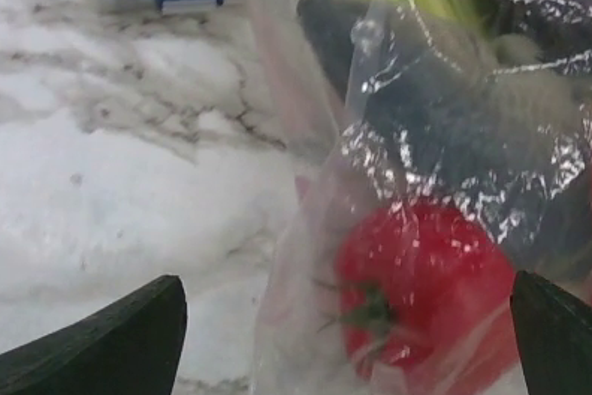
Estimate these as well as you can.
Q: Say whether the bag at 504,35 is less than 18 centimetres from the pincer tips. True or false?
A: true
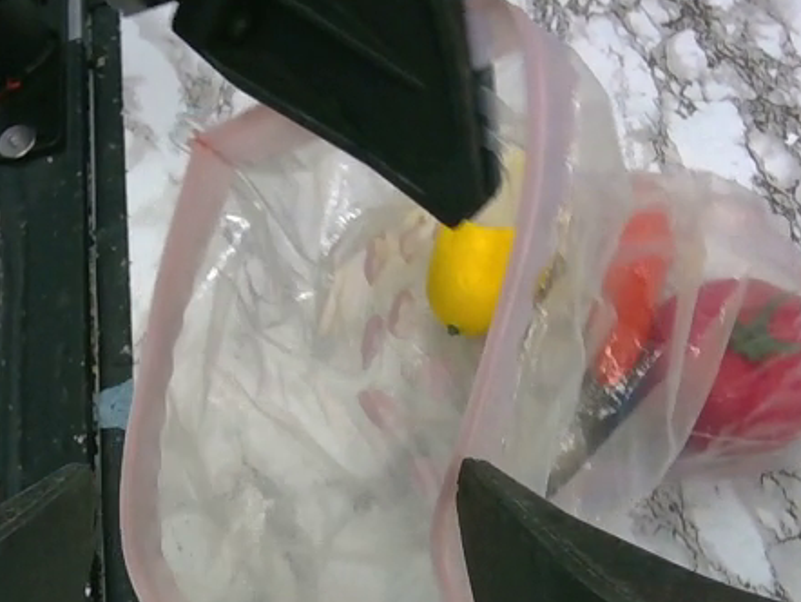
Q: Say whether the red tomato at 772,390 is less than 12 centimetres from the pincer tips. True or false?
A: false
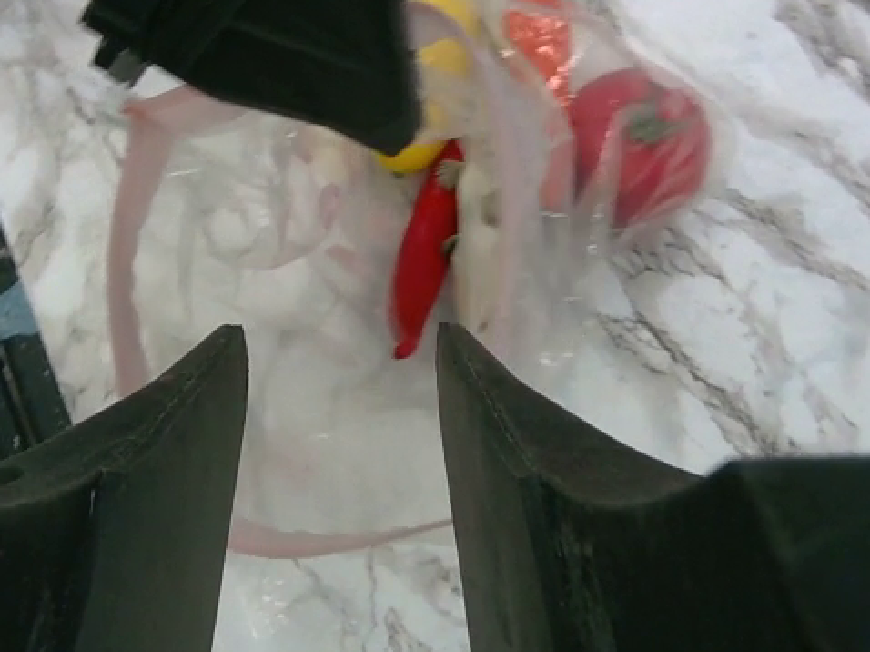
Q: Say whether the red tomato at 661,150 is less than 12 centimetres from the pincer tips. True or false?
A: false
